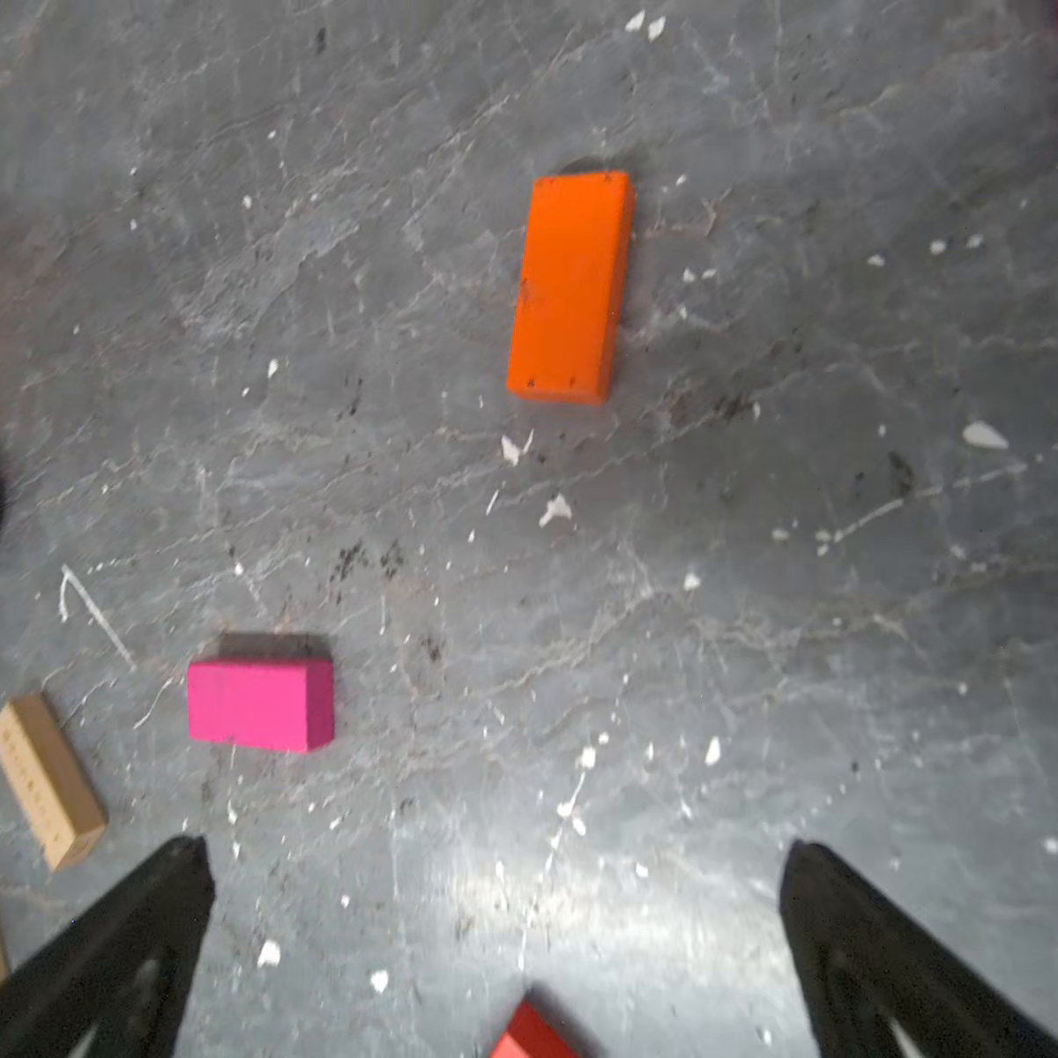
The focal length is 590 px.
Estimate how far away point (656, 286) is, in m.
0.18
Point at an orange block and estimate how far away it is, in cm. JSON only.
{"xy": [570, 290], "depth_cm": 17.6}
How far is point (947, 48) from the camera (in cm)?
15.1
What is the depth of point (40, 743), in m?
0.28
